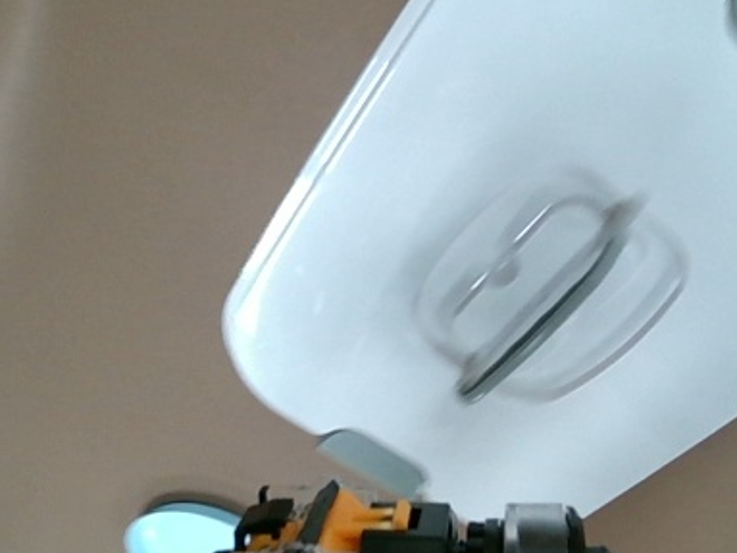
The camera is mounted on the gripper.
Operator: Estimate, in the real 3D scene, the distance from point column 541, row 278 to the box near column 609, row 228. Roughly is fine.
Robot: 4 centimetres
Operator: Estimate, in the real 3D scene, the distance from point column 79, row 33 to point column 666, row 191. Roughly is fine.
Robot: 39 centimetres
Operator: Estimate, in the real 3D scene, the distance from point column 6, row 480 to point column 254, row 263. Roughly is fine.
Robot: 61 centimetres
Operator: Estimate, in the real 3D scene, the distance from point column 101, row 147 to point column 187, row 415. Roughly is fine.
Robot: 26 centimetres
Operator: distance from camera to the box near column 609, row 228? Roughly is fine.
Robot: 31 centimetres
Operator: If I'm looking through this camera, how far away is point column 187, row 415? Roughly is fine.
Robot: 70 centimetres
